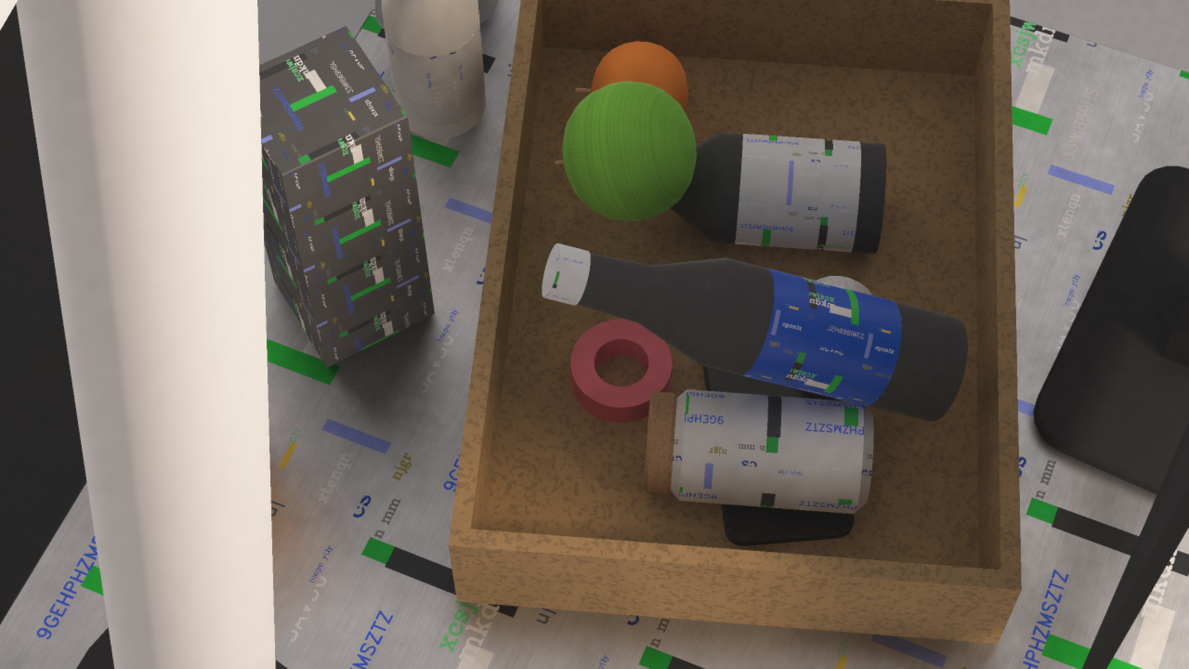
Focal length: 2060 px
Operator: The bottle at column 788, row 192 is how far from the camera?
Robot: About 1210 millimetres
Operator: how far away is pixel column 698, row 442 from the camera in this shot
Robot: About 1127 millimetres
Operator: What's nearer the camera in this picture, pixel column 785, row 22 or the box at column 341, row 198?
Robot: The box at column 341, row 198
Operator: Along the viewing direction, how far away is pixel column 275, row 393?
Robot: About 1216 millimetres
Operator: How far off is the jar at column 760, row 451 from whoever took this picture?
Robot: About 1125 millimetres
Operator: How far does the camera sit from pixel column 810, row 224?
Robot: About 1216 millimetres
